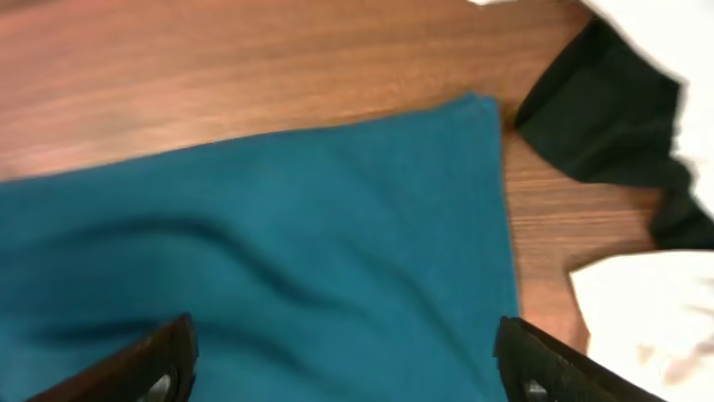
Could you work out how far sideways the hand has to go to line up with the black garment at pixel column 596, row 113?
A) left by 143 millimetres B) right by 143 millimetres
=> B) right by 143 millimetres
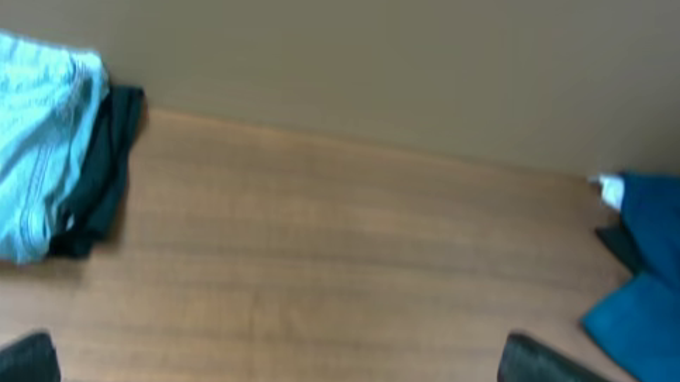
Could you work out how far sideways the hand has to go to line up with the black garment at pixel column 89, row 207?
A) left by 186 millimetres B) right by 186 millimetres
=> A) left by 186 millimetres
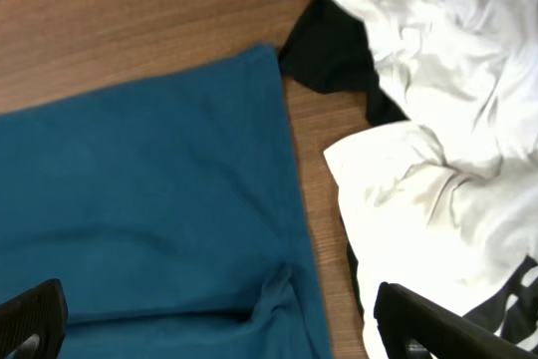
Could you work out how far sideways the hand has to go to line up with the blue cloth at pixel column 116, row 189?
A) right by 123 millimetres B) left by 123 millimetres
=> B) left by 123 millimetres
